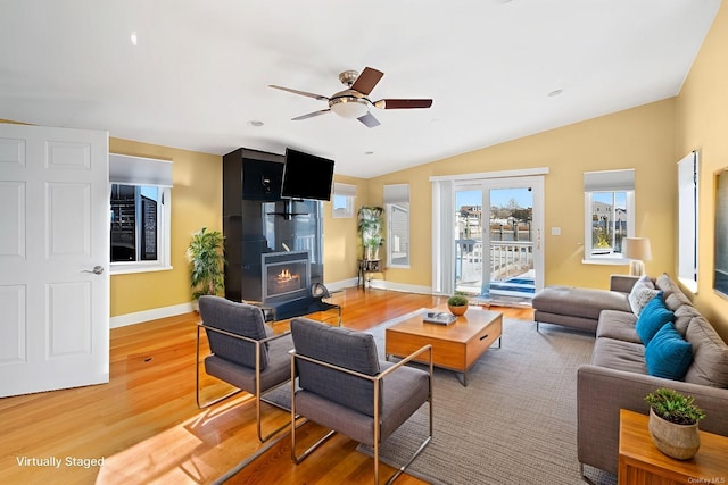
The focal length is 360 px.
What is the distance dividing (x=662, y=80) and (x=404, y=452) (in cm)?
530

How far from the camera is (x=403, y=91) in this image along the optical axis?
3902mm

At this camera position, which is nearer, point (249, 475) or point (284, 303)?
point (249, 475)

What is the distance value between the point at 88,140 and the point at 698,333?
459 cm

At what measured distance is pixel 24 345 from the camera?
2.91 m

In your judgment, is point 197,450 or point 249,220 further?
point 249,220

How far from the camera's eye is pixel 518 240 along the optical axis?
640cm

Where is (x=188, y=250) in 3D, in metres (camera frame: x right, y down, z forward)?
(-2.58, 0.12, 5.27)

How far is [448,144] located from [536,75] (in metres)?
2.35

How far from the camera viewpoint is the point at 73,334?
3059 mm

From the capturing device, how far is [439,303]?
6.35m

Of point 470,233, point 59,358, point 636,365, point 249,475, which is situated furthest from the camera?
point 470,233

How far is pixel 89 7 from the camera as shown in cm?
226

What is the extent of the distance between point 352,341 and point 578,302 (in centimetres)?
363

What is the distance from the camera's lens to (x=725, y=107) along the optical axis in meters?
2.87

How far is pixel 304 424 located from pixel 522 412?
1.57 m

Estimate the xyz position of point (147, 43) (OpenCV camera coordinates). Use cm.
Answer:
(-160, -147, 265)

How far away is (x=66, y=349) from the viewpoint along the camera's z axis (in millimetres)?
3033

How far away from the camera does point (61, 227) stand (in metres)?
3.02

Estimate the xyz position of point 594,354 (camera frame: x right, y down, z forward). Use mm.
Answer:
(1802, 881, 2805)

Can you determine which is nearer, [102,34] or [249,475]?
[249,475]

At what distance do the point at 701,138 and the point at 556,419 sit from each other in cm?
326

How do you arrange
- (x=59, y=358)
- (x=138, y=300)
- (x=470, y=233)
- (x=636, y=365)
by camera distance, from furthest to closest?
1. (x=470, y=233)
2. (x=138, y=300)
3. (x=59, y=358)
4. (x=636, y=365)
